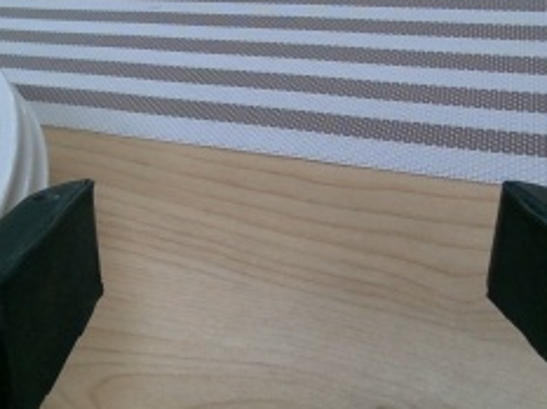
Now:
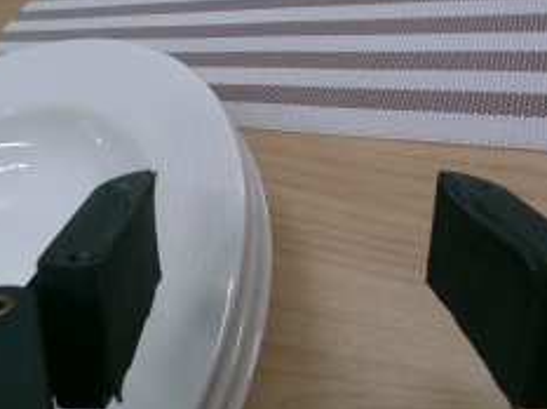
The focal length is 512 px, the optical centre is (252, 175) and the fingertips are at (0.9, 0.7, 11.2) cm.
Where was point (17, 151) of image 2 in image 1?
out of view
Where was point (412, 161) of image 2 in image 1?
[229, 168]
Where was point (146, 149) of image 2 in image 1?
out of view
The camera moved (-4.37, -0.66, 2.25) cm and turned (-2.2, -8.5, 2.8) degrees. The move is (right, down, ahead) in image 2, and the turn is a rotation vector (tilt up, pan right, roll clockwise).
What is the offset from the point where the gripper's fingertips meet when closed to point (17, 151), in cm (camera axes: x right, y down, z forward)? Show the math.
Same point in image 1: out of view, so can't triangulate
Depth ≈ 20.0 cm
Right of the camera = (x − centre x) × depth / focal length = (17 − 252) × 20.0 / 512 = -9.2 cm
Down from the camera = (y − centre y) × depth / focal length = (151 − 175) × 20.0 / 512 = -0.9 cm
From the fingertips = (right, down, depth) − fingertips = (-9.2, -0.9, 20.0) − (0.9, 0.7, 11.2) = (-10.1, -1.6, 8.8) cm
Is that point where the fingertips would close? no
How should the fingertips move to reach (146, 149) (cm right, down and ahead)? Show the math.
Same point in image 1: out of view, so can't triangulate
Depth ≈ 16.0 cm
Right of the camera = (x − centre x) × depth / focal length = (146 − 252) × 16.0 / 512 = -3.3 cm
Down from the camera = (y − centre y) × depth / focal length = (149 − 175) × 16.0 / 512 = -0.8 cm
From the fingertips = (right, down, depth) − fingertips = (-3.3, -0.8, 16.0) − (0.9, 0.7, 11.2) = (-4.2, -1.5, 4.8) cm
Is that point where the fingertips would close? no
